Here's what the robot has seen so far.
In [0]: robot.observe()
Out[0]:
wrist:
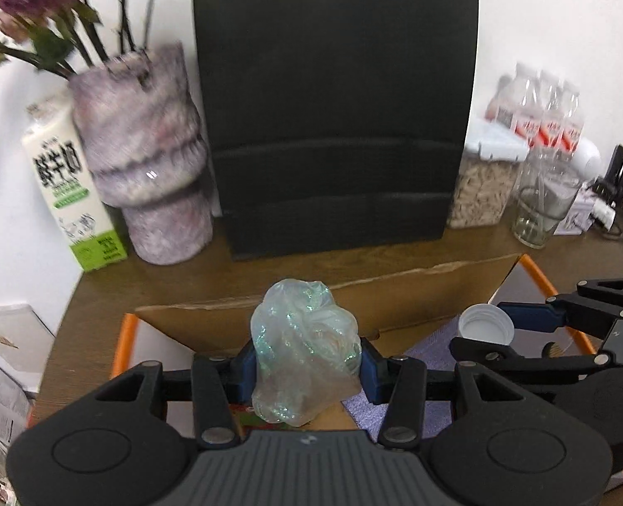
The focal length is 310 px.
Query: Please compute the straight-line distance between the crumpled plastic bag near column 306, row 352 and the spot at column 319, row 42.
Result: ~24.1cm.
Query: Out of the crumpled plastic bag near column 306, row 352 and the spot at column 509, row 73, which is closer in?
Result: The crumpled plastic bag near column 306, row 352.
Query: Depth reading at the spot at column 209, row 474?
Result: ~4.4cm.
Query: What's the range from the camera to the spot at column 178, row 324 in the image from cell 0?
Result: ~21.8cm.
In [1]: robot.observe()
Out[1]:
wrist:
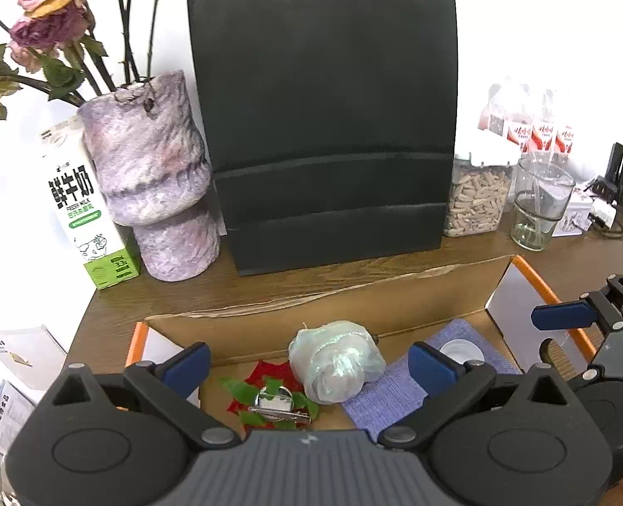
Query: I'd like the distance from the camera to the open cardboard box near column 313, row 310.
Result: ~24.0cm.
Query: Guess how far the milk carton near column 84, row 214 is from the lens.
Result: ~31.1cm.
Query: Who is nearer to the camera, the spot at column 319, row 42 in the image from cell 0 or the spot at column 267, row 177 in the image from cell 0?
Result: The spot at column 319, row 42 in the image from cell 0.
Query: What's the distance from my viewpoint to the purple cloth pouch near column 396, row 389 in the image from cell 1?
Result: ~22.0cm.
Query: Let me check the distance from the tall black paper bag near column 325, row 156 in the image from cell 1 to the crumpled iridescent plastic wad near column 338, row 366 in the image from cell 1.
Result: ~20.3cm.
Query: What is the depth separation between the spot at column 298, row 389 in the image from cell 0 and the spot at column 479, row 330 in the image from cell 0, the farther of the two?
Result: ~6.1cm.
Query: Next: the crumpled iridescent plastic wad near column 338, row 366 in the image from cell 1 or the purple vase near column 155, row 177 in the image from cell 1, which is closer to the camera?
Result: The crumpled iridescent plastic wad.
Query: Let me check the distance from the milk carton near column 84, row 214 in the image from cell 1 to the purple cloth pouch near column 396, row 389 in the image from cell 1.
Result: ~39.4cm.
